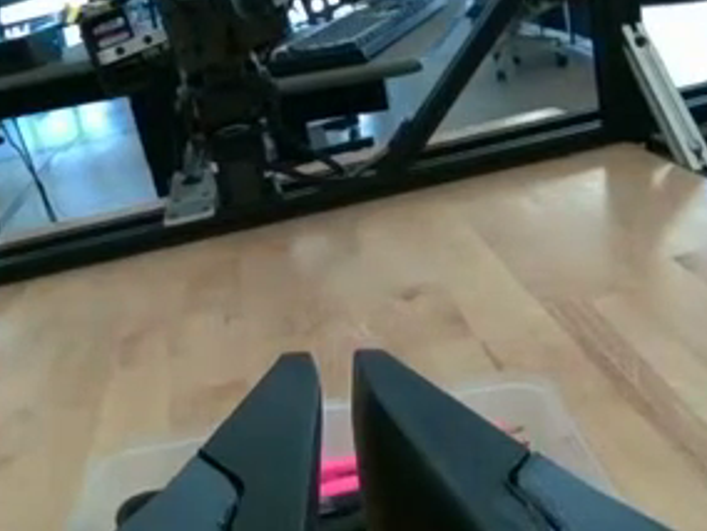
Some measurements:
Q: How far away from the viewer does the point at 280,305 sit (cm)? Just the number.
A: 58.3
Q: Does the gap between the lens and the point at 23,519 exceed 22 centimetres?
A: yes
Q: The point at 46,482 — depth (cm)? Just the number.
A: 42.7
Q: Pick the farther one: the point at 299,457 or the point at 389,26.
A: point at 389,26
Q: does the point at 262,487 exceed 3.9 centimetres in distance from the camera
A: yes
Q: What depth would a depth sensor at the camera report for the point at 456,320 (cm)? Just the number.
A: 51.6
Q: Tell me the distance between the point at 389,26 and the point at 23,519. In cm, please. Just the number.
A: 96.5
